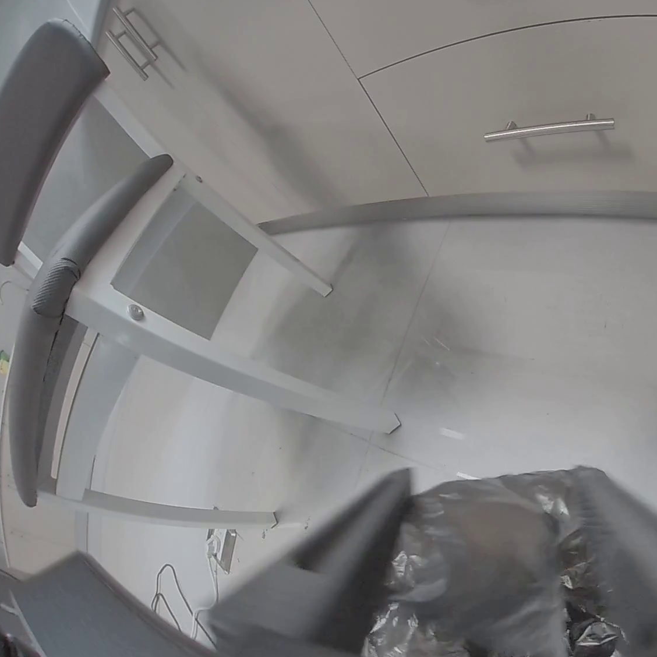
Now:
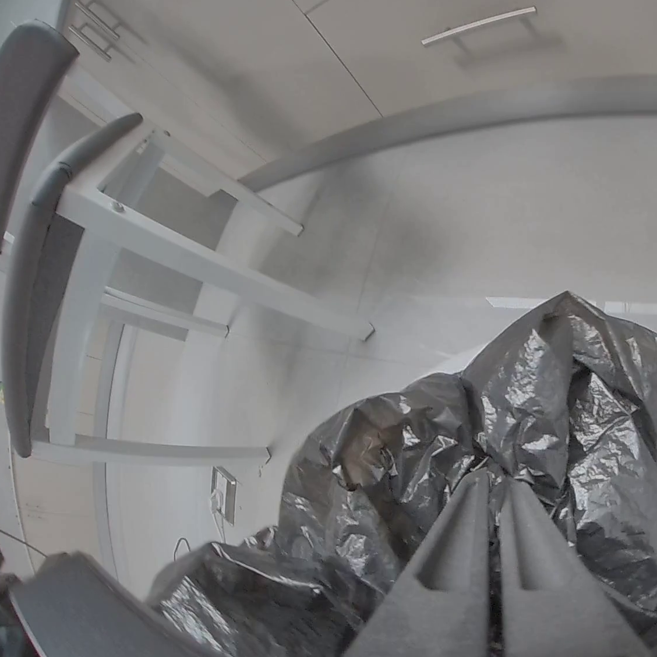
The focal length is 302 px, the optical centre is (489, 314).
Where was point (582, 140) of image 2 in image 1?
[632, 248]
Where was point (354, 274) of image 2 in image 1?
[383, 356]
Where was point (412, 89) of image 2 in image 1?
[464, 176]
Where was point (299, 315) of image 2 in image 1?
[330, 415]
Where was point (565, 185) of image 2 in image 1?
[612, 299]
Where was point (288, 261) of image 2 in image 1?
[312, 321]
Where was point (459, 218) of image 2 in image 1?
[499, 318]
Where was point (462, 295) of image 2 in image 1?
[497, 405]
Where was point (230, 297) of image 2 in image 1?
[248, 341]
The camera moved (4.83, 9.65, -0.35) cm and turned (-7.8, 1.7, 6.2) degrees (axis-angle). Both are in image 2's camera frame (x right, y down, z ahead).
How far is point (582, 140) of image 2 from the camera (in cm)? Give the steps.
In image 1: (632, 248)
Lens distortion: too large to triangulate
Depth ≈ 44.8 cm
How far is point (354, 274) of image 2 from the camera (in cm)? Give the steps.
In image 1: (383, 356)
Lens distortion: too large to triangulate
Depth ≈ 51.5 cm
